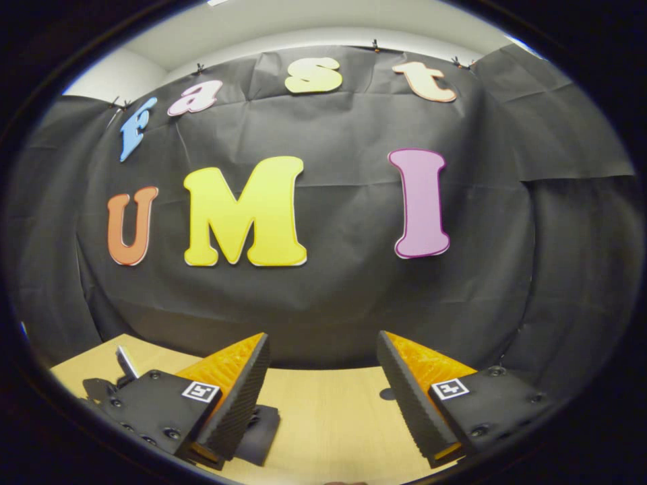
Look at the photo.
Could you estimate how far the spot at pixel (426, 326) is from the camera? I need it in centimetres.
About 50.4 centimetres.
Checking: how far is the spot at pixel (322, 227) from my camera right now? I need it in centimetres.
About 48.9 centimetres.
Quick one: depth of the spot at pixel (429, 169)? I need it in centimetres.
About 47.7 centimetres.
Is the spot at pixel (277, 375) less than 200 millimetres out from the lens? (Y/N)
N.
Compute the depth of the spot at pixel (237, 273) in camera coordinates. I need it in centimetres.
About 49.2 centimetres.
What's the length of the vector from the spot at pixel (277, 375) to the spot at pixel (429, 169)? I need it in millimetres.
About 748 millimetres.
